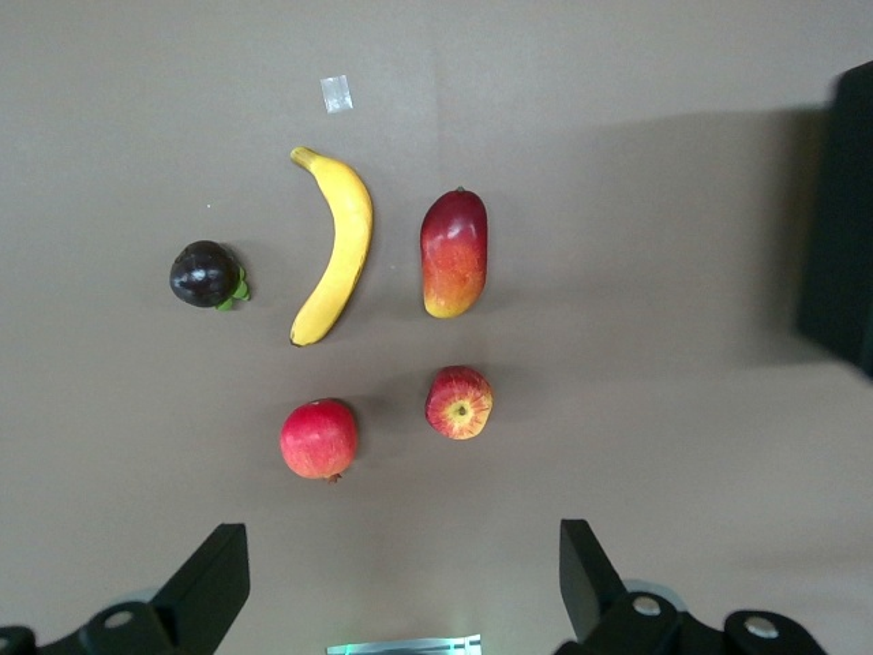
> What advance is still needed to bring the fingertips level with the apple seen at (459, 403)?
0.350 m
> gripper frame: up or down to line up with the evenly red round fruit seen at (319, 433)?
Down
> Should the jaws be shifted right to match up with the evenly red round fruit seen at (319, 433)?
No
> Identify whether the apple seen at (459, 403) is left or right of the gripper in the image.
Right
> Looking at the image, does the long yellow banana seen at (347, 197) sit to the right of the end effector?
No
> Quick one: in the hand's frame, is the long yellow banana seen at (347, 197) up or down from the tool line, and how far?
0.159 m up
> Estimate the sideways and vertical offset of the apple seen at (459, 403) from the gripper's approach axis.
0.027 m right and 0.036 m down
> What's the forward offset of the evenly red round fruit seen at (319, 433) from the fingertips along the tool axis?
0.347 m
